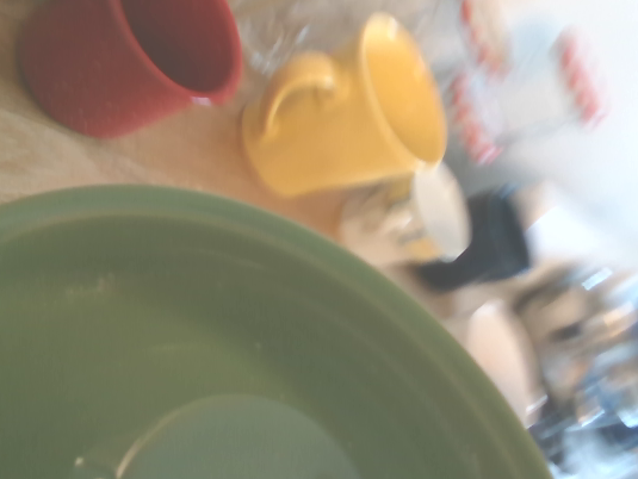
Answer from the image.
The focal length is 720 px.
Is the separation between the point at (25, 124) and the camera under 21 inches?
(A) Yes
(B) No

(A) Yes

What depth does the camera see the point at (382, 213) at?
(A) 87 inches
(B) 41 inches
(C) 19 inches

(C) 19 inches

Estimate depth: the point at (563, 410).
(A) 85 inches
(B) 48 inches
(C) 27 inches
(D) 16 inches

(C) 27 inches

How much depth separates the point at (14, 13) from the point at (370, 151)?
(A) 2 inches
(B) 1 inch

(A) 2 inches

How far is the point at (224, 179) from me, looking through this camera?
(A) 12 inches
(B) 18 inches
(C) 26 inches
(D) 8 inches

(B) 18 inches

